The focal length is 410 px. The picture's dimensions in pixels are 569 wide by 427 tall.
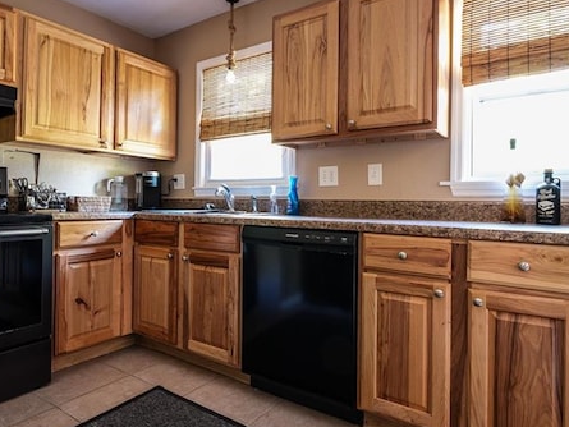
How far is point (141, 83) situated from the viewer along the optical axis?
2.97m

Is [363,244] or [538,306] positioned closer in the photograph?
[538,306]

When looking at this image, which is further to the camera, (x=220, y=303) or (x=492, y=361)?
(x=220, y=303)

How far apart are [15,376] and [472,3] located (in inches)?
118

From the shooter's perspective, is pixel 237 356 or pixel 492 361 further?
pixel 237 356

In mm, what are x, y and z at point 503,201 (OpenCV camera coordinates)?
(1044, -62, 2051)

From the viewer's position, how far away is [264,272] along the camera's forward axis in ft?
6.82

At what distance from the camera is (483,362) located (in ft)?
5.16

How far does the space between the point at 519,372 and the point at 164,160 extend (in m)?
2.76

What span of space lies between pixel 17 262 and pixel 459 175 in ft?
7.65

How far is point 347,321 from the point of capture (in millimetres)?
1849

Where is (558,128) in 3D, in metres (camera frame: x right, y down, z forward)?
(1.30, -0.41, 2.04)

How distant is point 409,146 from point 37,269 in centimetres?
212

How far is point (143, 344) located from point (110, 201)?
1.02 metres

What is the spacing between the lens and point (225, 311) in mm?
2224

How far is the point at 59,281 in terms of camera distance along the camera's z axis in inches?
87.8

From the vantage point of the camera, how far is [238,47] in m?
2.93

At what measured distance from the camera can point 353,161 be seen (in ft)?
8.13

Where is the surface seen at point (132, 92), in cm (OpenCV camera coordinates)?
(-112, -89, 290)

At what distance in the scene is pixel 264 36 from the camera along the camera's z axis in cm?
281

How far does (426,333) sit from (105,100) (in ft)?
7.97

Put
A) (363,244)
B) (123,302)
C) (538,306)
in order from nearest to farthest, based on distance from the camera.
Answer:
1. (538,306)
2. (363,244)
3. (123,302)

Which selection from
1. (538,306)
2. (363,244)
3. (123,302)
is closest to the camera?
(538,306)
